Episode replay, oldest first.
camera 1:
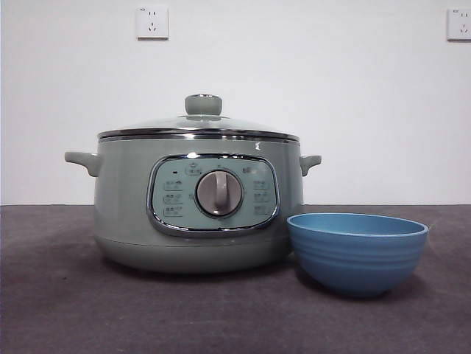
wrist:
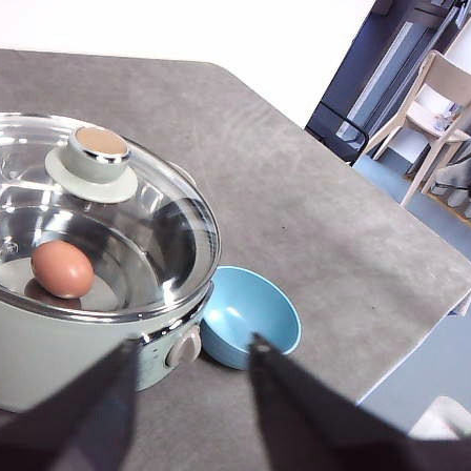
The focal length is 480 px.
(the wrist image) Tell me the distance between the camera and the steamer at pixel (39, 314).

286 mm.

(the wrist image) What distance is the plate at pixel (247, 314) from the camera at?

527 mm.

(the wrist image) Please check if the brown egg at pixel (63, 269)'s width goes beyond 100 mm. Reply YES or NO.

NO.

